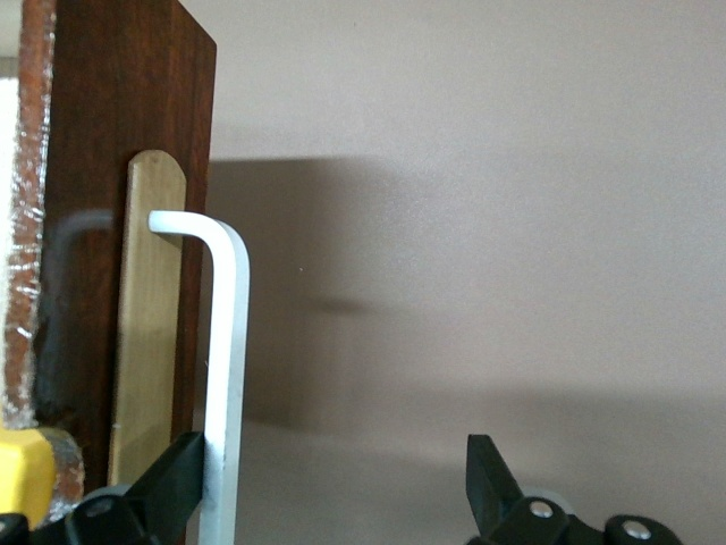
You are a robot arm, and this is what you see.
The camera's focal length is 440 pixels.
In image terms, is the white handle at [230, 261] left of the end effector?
yes
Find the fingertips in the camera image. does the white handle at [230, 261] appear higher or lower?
higher
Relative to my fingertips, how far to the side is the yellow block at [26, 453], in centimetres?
7.7 to the left
